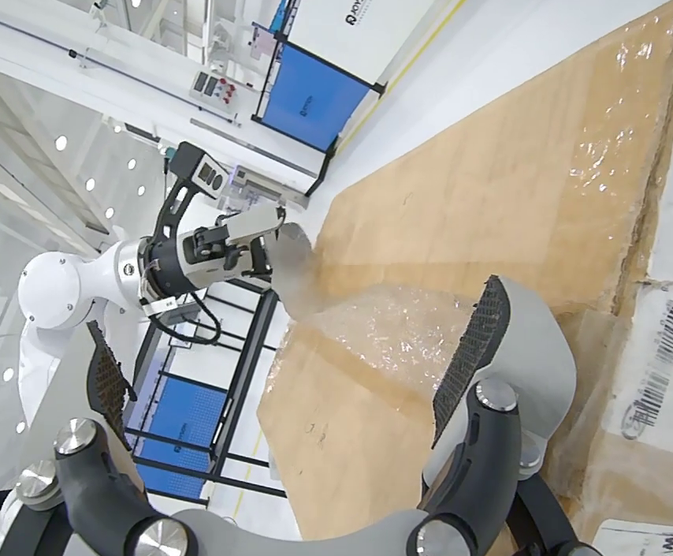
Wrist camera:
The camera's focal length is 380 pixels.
How much farther from the camera is the spot at [309, 46] than the spot at [380, 233]? Give it in cm.

337.3

Find the depth of the spot at [455, 207]. Give it in cm.

18.1

Is the distance from the camera to the spot at [456, 77] smaller than the distance from the camera to the spot at [303, 263]? Answer yes or no.

no

Check if the spot at [532, 20] is closer to camera than the spot at [375, 176]. Answer yes or no.

no

What's the spatial distance between the spot at [532, 20] and the spot at [303, 263]? Give it in cm.

206.1

How much is the distance from the spot at [456, 77] to the spot at [380, 233]? Give it in cm.

250.7

